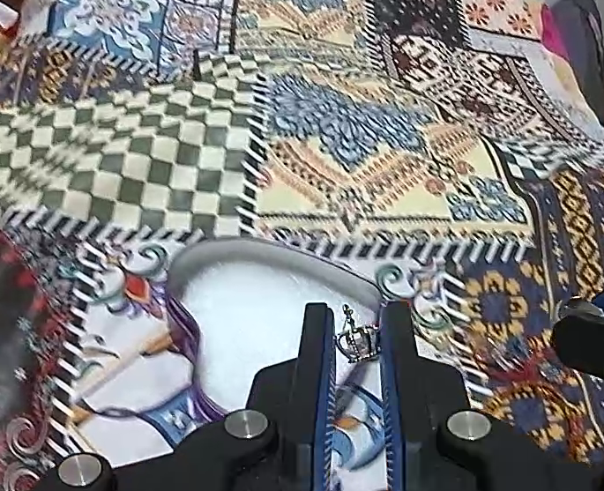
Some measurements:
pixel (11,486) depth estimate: 21 centimeters
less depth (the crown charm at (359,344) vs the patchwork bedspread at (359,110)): the crown charm
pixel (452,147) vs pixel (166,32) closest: pixel (452,147)
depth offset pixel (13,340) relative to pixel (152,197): -5 centimeters
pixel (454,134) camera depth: 37 centimeters
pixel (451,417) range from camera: 8 centimeters
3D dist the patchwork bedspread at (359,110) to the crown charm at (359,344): 19 centimeters
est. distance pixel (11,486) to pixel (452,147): 34 centimeters
